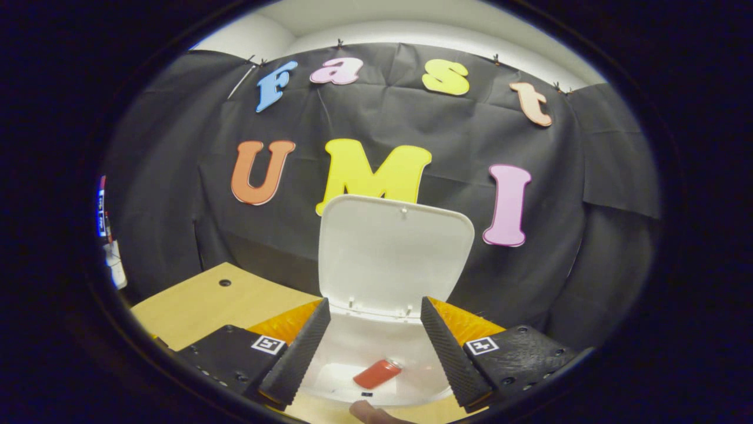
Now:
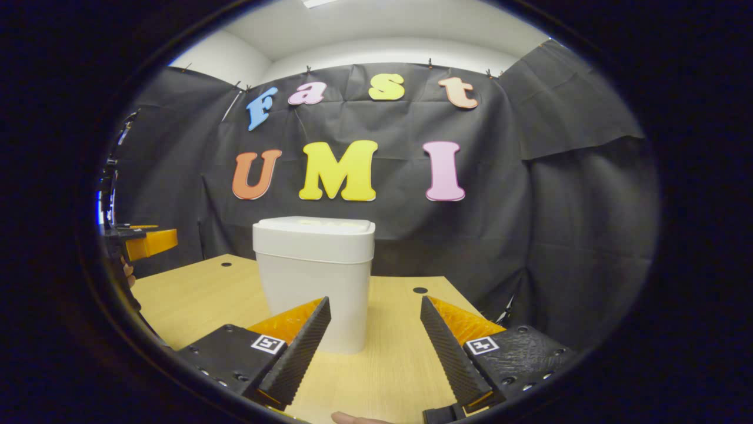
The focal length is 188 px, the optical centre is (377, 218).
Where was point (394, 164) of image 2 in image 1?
[449, 187]
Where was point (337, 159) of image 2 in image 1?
[373, 168]
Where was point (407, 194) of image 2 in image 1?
hidden
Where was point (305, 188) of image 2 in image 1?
[324, 201]
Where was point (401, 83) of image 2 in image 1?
[465, 76]
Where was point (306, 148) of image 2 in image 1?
[329, 145]
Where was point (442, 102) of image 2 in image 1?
[514, 110]
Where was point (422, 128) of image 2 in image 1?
[488, 140]
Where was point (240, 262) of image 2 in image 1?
[241, 279]
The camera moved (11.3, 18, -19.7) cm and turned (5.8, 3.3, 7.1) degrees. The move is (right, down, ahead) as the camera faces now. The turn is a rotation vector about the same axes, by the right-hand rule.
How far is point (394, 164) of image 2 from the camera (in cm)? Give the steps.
Same point in image 1: (449, 187)
Lens distortion: too large to triangulate
Estimated depth ≈ 77.7 cm
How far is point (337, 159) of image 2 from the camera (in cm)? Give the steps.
Same point in image 1: (373, 168)
Lens distortion: too large to triangulate
Estimated depth ≈ 79.4 cm
